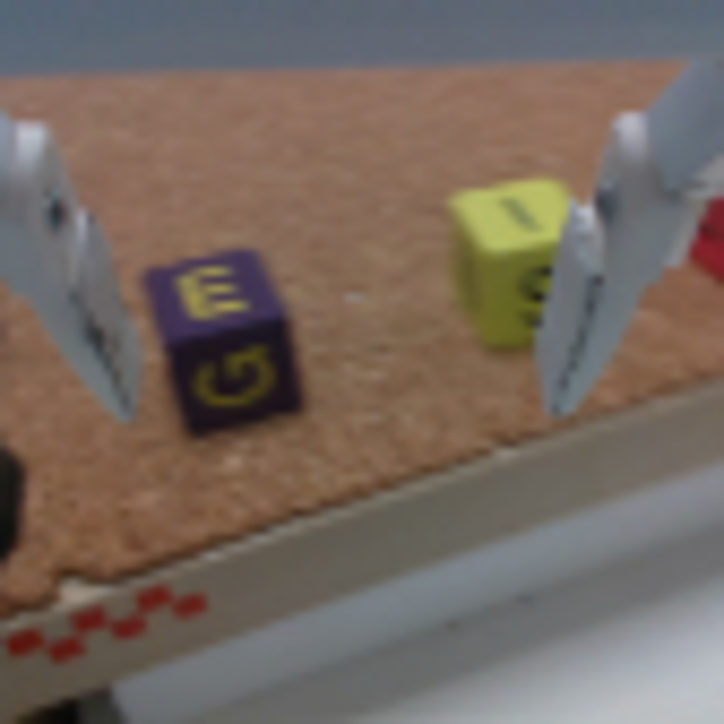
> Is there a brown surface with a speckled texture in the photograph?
Yes, there is.
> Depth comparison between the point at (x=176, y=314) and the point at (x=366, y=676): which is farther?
the point at (x=366, y=676)
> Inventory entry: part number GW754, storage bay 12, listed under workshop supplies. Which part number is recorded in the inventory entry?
The recorded part number is GW754.
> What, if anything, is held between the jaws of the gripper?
Nothing is being held.
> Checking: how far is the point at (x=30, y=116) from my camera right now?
41.5 cm
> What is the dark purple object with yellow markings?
A lettered cube.
